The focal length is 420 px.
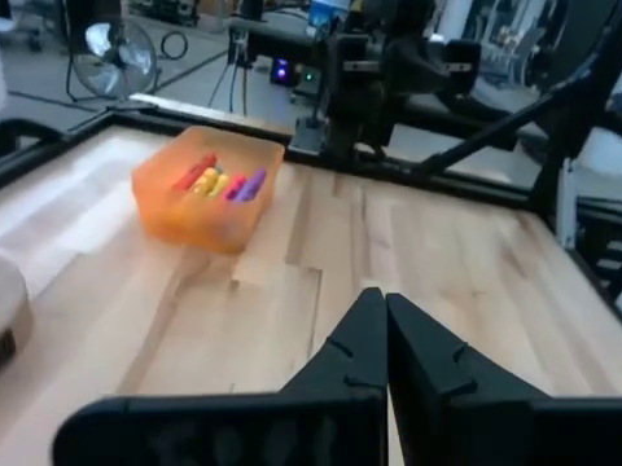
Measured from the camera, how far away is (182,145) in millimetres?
552

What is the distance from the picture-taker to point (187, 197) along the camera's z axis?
43.3 cm

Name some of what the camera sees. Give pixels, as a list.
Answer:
- orange tray (198, 194)

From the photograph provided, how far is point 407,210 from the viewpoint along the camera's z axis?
61.9 centimetres

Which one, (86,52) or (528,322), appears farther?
(86,52)

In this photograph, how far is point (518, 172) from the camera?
31.63 inches

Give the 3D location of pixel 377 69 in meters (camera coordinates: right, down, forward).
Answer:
(0.076, -0.184, 0.468)

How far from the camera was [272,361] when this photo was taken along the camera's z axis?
0.344 m

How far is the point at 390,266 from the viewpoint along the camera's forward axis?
48.7 centimetres

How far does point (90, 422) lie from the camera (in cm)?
3.7

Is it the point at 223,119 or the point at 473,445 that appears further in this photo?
the point at 223,119

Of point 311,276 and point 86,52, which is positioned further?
point 86,52

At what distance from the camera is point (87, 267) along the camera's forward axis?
1.319 ft

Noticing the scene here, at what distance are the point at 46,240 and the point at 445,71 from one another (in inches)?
16.98

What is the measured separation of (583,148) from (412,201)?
0.947ft

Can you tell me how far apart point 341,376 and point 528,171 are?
2.917 ft

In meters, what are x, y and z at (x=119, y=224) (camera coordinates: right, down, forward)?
(-0.202, -0.009, 0.467)

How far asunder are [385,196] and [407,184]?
70 millimetres
